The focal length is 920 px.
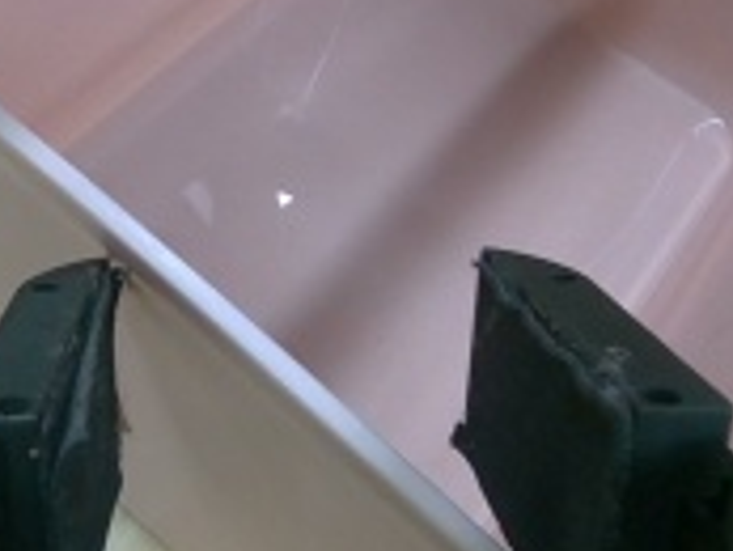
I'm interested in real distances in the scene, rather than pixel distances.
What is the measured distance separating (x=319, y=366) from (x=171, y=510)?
0.07 metres

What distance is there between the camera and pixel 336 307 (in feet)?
0.78

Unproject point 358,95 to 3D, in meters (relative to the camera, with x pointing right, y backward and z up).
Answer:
(-0.003, -0.271, 0.053)

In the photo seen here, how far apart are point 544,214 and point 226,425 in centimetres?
18.2

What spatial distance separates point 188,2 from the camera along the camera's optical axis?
0.823 feet

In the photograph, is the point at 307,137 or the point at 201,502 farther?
the point at 307,137

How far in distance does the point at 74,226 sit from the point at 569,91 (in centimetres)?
22.3

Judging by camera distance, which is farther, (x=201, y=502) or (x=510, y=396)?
(x=201, y=502)

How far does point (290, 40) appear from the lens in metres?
0.27

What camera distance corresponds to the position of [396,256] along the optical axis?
24.9cm

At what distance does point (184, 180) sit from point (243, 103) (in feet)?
0.10

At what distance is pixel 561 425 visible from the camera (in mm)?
83

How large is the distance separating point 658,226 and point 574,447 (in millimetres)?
206

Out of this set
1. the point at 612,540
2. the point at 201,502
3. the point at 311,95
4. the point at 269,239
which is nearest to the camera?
the point at 612,540

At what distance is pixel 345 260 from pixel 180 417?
13.2cm

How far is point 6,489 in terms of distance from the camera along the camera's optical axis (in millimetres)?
64

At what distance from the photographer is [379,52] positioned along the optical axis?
0.920 ft

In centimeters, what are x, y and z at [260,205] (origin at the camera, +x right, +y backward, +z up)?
(-2.9, -24.6, 1.9)

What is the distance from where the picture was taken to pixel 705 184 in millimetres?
285

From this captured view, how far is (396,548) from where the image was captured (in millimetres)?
91

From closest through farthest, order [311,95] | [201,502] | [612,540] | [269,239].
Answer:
[612,540], [201,502], [269,239], [311,95]

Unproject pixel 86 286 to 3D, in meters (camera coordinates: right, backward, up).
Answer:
(-0.027, -0.087, -0.001)

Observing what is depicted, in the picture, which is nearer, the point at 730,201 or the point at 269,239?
the point at 269,239
